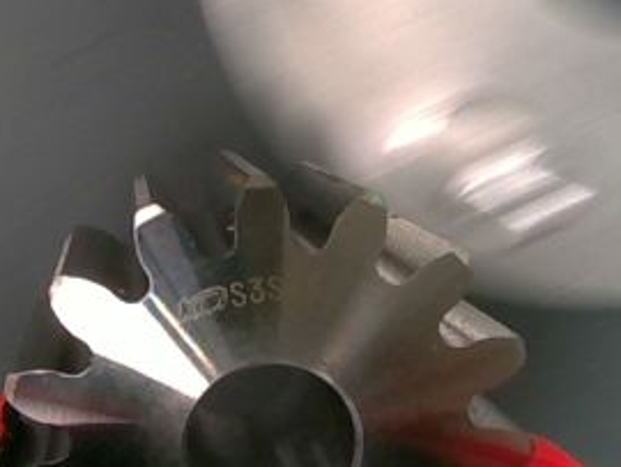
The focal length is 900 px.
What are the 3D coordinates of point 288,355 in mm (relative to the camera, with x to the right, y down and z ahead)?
(-2, 11, 82)

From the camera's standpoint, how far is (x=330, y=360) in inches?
3.27

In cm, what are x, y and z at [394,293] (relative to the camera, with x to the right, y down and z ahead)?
(0.7, 0.5, 8.3)

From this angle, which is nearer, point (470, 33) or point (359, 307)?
point (359, 307)

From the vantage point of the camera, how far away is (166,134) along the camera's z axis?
0.461 feet

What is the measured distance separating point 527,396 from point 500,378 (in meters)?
0.084

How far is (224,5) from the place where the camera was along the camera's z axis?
0.130m

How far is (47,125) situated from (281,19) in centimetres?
3.9

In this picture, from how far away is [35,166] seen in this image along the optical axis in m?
0.137

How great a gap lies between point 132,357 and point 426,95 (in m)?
0.076

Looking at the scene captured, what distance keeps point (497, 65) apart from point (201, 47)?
1.77 inches

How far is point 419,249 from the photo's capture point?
89mm

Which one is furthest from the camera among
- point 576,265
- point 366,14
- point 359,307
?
point 576,265

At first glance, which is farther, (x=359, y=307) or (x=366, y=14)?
(x=366, y=14)

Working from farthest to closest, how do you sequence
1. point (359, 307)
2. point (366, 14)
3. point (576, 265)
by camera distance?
point (576, 265)
point (366, 14)
point (359, 307)

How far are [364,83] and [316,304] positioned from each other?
63 millimetres

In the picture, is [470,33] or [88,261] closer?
[88,261]

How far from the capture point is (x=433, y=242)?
9.1cm

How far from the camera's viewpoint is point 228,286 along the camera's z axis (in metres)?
0.081

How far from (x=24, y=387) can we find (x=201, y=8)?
0.074 meters

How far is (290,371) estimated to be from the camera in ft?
0.272

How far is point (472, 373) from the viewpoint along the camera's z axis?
0.281 ft

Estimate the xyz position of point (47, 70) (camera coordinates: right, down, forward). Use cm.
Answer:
(-4.0, -2.5, 13.3)
